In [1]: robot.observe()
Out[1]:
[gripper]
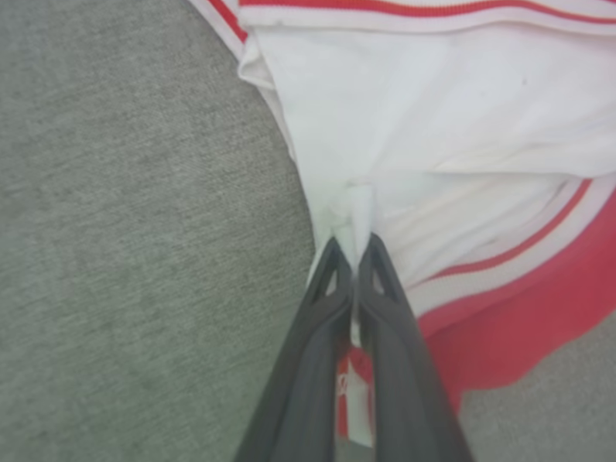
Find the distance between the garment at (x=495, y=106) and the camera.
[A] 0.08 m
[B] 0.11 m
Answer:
[B]
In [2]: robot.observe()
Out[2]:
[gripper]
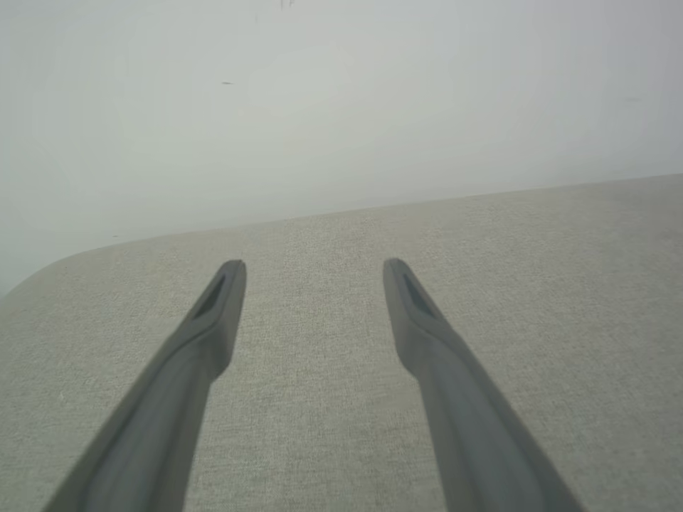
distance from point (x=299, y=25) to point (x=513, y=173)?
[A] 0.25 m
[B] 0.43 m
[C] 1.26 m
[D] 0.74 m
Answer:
[B]
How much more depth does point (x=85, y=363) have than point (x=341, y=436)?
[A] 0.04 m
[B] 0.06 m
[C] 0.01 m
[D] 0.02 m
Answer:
[B]
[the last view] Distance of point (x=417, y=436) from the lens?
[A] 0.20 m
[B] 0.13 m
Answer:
[A]
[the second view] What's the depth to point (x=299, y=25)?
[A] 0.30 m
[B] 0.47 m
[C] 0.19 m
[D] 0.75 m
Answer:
[B]
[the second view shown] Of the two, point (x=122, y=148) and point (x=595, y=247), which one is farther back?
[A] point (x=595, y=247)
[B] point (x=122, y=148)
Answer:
[B]
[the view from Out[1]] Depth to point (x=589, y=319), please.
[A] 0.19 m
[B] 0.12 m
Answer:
[B]
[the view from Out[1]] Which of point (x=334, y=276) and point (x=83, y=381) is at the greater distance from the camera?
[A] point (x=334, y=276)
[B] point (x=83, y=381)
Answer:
[B]
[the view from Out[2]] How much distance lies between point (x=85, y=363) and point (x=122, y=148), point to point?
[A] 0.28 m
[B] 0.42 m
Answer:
[B]
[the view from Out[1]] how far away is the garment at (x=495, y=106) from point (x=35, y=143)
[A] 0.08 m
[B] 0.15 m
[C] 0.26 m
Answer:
[B]
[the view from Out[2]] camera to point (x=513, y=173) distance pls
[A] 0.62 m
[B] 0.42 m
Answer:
[A]
